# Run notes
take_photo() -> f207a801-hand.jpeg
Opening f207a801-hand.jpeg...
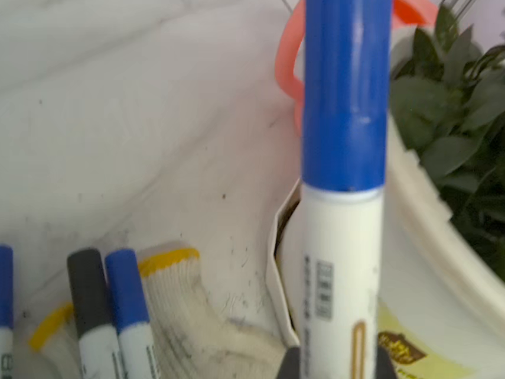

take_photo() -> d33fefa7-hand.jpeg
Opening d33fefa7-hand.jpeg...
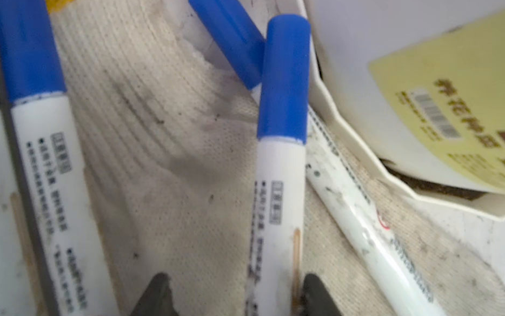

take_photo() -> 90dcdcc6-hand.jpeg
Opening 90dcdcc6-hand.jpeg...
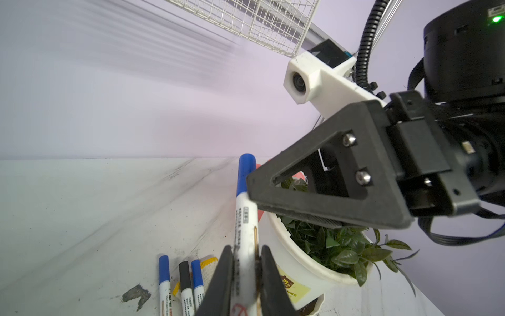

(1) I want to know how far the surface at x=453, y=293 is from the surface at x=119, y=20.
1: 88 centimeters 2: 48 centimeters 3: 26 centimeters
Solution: 1
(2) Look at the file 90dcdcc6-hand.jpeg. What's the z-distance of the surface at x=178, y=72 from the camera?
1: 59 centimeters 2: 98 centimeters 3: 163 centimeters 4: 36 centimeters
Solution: 4
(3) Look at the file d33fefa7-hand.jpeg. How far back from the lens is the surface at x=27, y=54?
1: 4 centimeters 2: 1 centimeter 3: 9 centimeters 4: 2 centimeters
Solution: 3
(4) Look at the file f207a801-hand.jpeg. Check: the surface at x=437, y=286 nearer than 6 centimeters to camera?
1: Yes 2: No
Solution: 2
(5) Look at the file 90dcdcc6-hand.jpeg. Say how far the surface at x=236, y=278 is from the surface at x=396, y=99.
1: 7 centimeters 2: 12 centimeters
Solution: 2
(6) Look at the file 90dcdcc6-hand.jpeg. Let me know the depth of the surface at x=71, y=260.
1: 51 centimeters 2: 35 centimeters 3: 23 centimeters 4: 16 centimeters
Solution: 3
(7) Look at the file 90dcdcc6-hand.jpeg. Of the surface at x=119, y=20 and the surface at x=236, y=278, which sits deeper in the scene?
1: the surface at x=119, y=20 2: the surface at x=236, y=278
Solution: 1
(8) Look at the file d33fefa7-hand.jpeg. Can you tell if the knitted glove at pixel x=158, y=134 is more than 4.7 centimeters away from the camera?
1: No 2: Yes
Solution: 2
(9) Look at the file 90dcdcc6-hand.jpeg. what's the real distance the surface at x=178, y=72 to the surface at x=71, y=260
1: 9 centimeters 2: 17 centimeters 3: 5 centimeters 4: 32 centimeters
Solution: 4
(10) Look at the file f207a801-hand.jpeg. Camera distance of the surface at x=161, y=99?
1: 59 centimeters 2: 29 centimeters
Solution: 2
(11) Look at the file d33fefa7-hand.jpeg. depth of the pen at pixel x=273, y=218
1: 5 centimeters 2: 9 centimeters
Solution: 2
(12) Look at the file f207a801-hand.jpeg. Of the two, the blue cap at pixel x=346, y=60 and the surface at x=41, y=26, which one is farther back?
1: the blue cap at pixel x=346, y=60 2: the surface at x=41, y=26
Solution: 2
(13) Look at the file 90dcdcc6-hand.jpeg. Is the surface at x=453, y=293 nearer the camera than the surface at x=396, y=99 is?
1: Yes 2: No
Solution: 2
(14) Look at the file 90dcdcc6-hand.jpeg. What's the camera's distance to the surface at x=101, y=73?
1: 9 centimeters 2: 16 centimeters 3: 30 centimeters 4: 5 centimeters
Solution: 3
